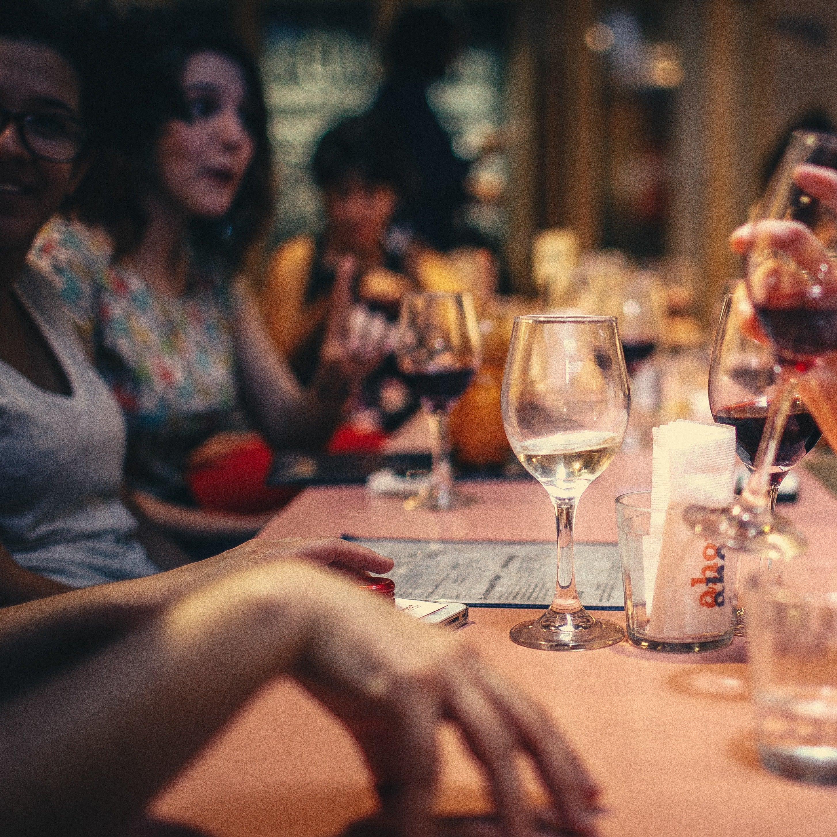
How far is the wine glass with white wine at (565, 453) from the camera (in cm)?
75.7
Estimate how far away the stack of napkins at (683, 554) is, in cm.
69.4
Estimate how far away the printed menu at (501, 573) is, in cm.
92.4
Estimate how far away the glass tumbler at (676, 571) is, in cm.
70.6
